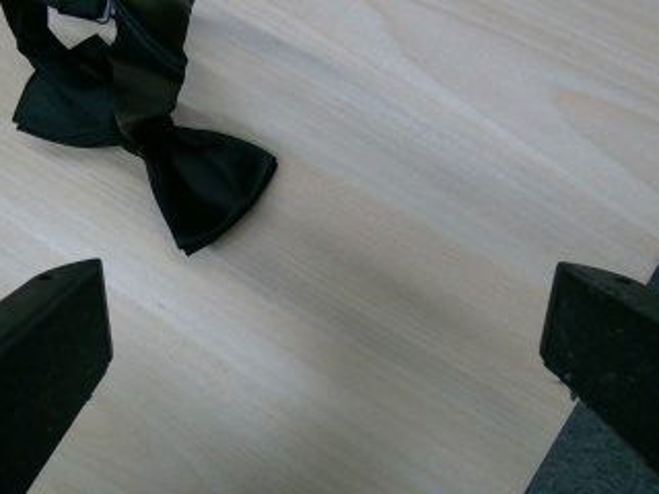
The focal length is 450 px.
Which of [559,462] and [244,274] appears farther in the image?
[559,462]

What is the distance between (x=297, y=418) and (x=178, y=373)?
0.158 feet

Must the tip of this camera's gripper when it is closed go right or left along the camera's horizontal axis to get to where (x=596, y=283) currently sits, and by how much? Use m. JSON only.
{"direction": "right", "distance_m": 0.049}

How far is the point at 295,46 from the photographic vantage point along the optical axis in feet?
0.56

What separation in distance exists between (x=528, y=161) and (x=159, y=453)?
174mm

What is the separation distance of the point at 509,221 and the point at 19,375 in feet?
0.50

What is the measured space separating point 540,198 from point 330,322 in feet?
0.28

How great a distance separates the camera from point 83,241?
170 mm

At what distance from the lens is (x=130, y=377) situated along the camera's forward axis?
16.6cm

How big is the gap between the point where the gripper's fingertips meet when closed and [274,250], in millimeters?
58

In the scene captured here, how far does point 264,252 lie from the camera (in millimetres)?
168

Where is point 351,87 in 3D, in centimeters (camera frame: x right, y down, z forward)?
(0.8, -6.0, 17.0)

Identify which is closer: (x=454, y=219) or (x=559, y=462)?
(x=454, y=219)

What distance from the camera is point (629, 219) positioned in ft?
0.54

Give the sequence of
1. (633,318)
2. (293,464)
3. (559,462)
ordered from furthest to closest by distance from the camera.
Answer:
(559,462)
(293,464)
(633,318)

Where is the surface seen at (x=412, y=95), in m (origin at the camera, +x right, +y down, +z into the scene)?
(0.030, -0.056, 0.169)

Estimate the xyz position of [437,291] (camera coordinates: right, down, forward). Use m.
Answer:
(0.038, 0.016, 0.165)

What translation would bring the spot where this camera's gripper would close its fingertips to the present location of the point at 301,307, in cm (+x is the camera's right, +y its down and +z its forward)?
(-0.8, 1.6, 5.3)

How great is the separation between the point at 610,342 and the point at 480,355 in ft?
0.29

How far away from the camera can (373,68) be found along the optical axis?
17.0 centimetres

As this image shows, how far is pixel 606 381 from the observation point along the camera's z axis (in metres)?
0.08

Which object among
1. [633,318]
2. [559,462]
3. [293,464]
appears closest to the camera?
[633,318]

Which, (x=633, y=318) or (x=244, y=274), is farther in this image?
(x=244, y=274)

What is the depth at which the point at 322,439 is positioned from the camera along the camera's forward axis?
0.16 meters

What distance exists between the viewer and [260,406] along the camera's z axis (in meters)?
0.16

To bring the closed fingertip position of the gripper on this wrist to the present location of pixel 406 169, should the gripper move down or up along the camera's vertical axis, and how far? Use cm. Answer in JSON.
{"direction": "up", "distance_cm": 3.5}

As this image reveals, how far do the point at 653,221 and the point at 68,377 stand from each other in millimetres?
183
